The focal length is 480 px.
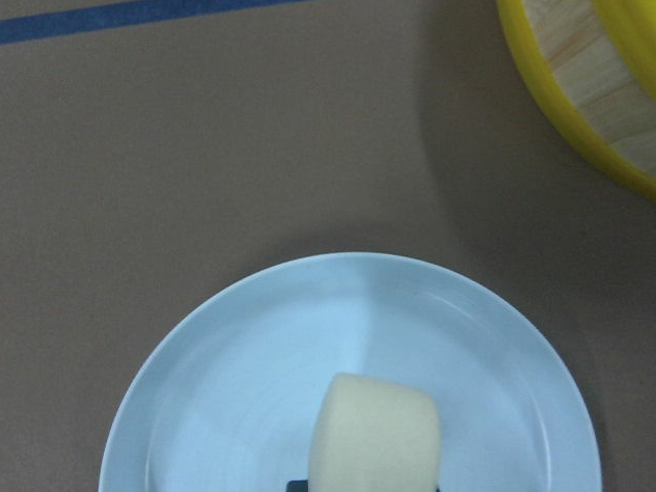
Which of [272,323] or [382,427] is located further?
[272,323]

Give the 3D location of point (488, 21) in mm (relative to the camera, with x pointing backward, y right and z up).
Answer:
(-200, 66, 93)

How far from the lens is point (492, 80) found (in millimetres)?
199

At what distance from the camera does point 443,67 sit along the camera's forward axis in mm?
199

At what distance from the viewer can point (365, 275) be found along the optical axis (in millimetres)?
184

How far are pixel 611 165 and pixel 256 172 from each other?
0.141m

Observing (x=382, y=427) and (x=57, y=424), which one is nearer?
(x=382, y=427)

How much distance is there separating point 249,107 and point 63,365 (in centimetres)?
12.7

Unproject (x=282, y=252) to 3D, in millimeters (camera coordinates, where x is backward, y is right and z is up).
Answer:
(-195, -18, -3)

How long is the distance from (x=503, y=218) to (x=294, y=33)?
11.4 centimetres

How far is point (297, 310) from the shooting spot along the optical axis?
19.2 centimetres

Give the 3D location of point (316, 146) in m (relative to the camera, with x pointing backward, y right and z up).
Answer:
(-0.197, -0.005, 0.040)

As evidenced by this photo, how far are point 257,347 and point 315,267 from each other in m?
0.042

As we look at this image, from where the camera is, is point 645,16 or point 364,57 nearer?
point 645,16

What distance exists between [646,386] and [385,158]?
145 mm

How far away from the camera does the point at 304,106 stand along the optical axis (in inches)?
7.74

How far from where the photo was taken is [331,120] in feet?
0.646

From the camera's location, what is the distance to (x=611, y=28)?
5.68 inches

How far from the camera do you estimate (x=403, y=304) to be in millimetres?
191

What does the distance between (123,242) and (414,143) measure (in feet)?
0.408

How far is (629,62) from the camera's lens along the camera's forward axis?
0.476ft
